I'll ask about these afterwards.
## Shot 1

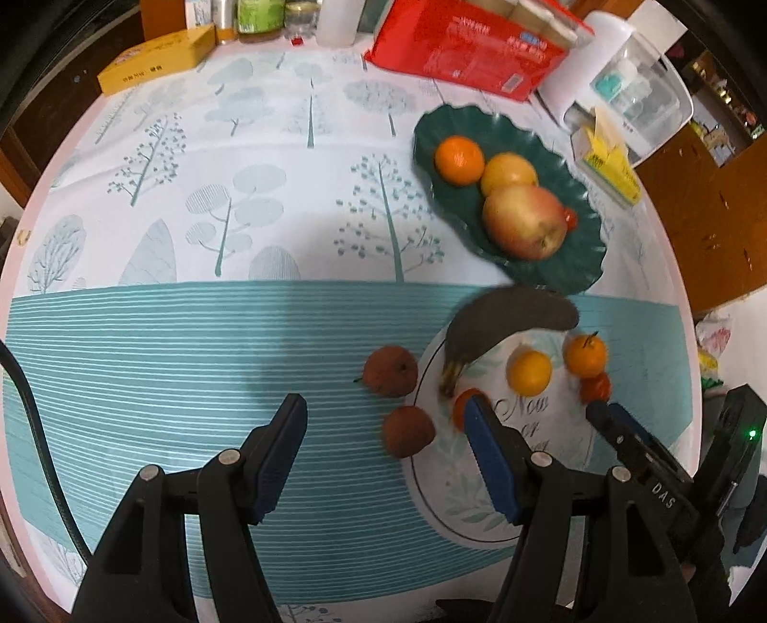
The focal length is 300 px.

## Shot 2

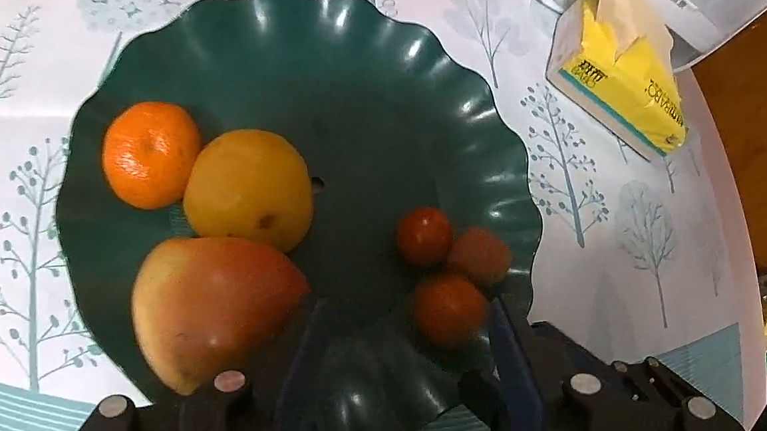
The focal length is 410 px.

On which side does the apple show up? Left.
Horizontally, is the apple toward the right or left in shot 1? Right.
